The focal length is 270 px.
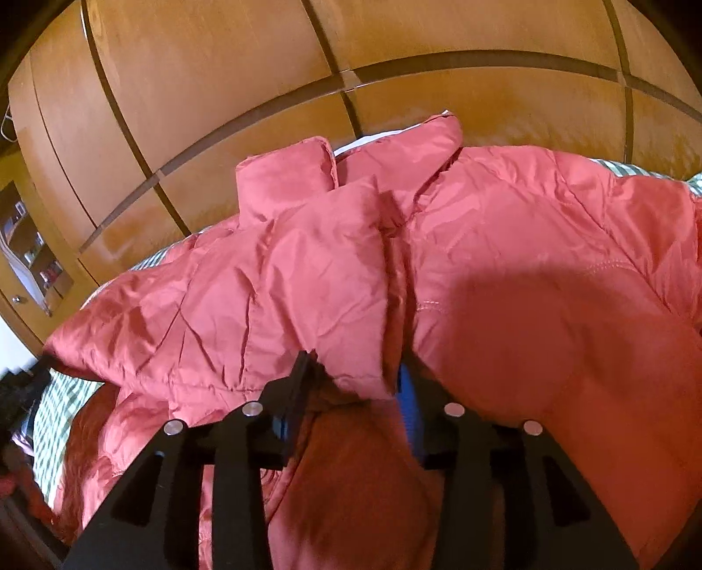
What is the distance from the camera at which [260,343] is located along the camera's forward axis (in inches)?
5.24

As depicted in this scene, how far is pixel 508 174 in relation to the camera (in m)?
0.156

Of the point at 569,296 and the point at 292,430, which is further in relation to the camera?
the point at 569,296

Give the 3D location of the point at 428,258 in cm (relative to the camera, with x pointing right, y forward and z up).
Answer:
(4.6, 15.2, 1.9)

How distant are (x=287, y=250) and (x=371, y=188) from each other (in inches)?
2.32

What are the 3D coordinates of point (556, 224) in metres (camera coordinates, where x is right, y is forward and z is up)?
(0.123, 0.122, 0.039)

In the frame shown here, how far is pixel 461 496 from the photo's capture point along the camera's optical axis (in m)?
0.043

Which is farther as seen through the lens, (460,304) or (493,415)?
(460,304)

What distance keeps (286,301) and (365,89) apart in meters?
0.271

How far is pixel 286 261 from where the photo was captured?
0.471 ft

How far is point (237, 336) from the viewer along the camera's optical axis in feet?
0.462

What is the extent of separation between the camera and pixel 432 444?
2.47 inches

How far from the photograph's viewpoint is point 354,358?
0.342 feet

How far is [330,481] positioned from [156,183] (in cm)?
54.3

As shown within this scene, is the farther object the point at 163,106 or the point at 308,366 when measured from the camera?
the point at 163,106

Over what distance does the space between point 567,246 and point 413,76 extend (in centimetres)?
25.0

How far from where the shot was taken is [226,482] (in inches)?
1.79
